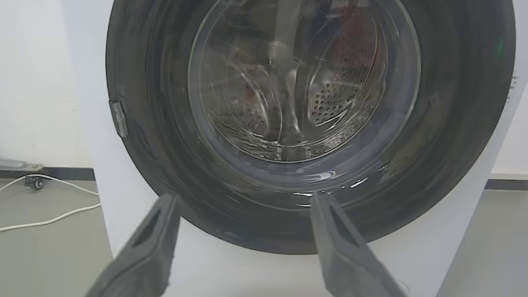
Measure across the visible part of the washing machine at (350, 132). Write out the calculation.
Actual size ≈ 59.8 cm
Opposite edges: (87, 132), (506, 132)
Apparent size = 506 - 87 = 419 px
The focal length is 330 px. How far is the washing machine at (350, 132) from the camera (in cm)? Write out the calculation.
Depth = focal length · actual size / apparent size = 330 · 59.8 / 419 = 47.1 cm
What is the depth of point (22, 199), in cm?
109.2
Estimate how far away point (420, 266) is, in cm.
59.1
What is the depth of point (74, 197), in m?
1.105
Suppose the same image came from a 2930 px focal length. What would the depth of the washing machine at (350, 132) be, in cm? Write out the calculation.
Depth = focal length · actual size / apparent size = 2930 · 59.8 / 419 = 418.2 cm
